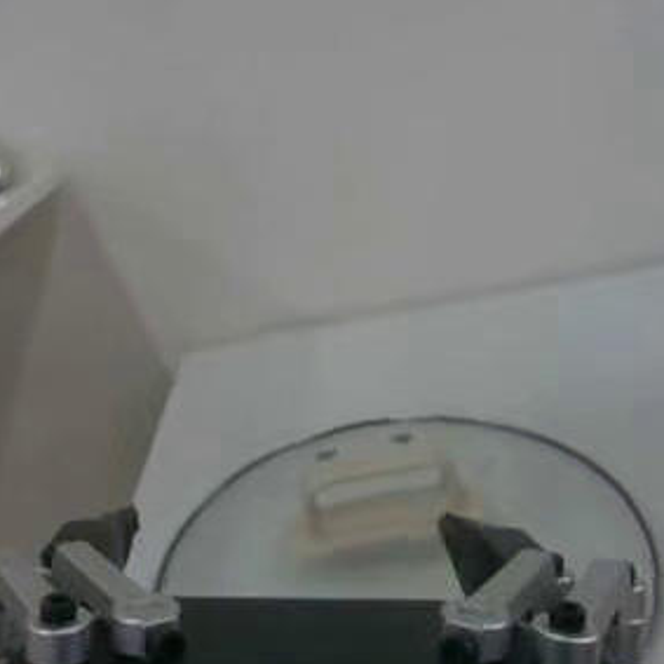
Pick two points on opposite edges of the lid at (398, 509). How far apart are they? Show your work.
Actual size ≈ 27.1 cm
Edge pixels: (200, 509), (634, 509)
Size in pixels = 634 − 200 = 434 px
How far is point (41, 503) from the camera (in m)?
0.90
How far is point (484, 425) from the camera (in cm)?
54.2
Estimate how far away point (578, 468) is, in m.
0.48
